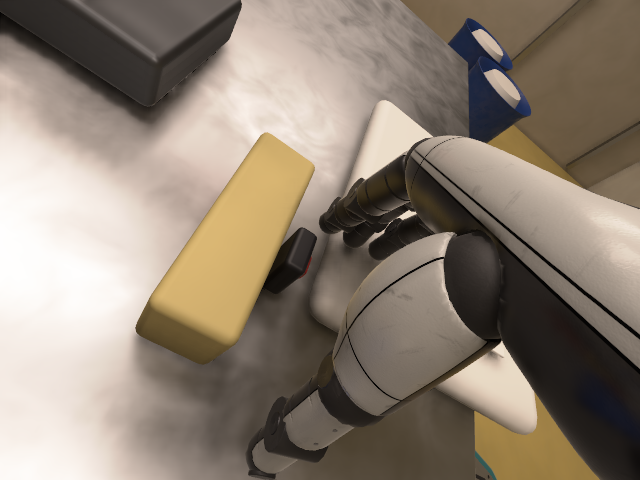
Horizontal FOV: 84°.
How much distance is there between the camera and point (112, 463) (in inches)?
7.11

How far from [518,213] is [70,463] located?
0.734 ft

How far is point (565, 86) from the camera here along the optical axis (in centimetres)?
323.2

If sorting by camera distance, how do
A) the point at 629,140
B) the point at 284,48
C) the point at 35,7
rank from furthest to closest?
1. the point at 629,140
2. the point at 284,48
3. the point at 35,7

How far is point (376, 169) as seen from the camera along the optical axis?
0.376 meters

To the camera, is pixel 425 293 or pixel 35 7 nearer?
pixel 425 293

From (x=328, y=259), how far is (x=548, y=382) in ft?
0.721

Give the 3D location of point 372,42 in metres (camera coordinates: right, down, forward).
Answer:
(0.089, -0.336, 0.601)

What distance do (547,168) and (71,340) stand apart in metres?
4.190

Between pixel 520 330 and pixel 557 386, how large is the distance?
1.3 centimetres

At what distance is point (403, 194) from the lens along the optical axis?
183mm

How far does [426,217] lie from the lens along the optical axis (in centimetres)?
13.8

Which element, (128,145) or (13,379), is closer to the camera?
(13,379)

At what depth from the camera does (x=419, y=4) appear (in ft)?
10.062

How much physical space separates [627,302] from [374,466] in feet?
0.794

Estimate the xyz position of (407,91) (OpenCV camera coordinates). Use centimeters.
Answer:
(14.5, -24.6, 58.4)

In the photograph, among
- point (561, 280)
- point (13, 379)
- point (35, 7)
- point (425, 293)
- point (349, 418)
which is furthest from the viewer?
point (35, 7)

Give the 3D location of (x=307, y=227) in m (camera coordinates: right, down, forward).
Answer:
(-0.012, -0.012, 0.326)

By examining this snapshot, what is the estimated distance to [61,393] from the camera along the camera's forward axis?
0.183m

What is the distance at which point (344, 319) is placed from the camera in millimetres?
126

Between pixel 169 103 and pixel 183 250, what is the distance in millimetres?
179

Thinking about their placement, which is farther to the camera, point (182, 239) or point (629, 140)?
point (629, 140)

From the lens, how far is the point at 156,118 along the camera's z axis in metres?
0.293
